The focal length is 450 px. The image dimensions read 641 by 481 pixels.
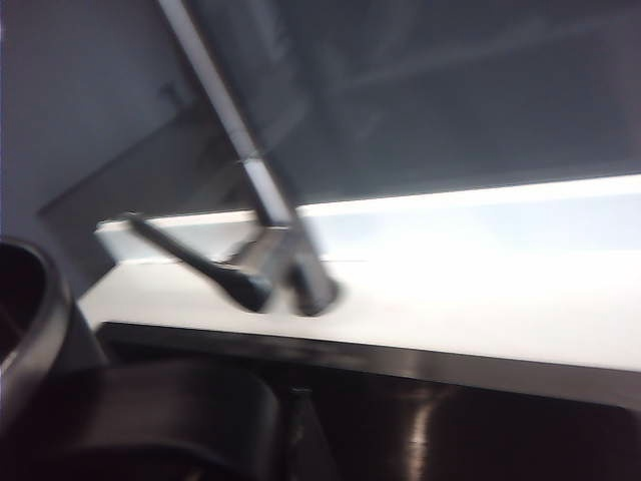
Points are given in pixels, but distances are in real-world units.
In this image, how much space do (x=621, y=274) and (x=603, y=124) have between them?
10.3cm

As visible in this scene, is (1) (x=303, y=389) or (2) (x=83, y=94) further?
(2) (x=83, y=94)

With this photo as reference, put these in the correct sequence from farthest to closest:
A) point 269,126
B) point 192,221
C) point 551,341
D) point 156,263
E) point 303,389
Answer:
point 156,263 > point 192,221 > point 269,126 > point 303,389 > point 551,341

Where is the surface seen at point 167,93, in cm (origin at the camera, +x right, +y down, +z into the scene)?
(-14.5, -13.3, 41.8)

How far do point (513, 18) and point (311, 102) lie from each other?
157 mm

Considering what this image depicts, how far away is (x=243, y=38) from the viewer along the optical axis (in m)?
0.36

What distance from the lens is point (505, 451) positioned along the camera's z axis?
9.96 inches

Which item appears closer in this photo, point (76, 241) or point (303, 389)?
point (303, 389)

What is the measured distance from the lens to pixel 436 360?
30.8 centimetres

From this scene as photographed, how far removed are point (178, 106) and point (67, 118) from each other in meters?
0.15

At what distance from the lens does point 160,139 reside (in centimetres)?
45.4

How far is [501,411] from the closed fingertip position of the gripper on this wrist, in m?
0.21

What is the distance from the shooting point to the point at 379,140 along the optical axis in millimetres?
371

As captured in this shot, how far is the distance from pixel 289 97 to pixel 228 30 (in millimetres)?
69

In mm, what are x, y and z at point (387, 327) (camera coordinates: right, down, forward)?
(47, 68, 350)

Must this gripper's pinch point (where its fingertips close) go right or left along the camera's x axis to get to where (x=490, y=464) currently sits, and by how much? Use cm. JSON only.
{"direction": "right", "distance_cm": 9.9}

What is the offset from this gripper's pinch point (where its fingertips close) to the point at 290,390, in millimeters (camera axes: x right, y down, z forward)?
(-18, 79, 254)

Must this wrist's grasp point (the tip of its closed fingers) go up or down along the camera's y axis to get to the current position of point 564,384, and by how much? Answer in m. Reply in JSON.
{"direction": "down", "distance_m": 0.046}

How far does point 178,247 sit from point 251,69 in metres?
0.16

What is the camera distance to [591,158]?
1.043ft

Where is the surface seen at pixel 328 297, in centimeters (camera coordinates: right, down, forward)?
(0.2, 5.1, 39.6)

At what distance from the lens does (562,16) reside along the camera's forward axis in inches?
10.88

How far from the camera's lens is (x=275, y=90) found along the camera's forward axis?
1.244ft

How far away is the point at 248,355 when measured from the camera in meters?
0.38

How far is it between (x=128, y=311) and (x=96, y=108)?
0.21m

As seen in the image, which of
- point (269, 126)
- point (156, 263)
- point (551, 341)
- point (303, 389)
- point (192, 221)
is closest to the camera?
point (551, 341)

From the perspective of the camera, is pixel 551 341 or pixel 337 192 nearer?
pixel 551 341
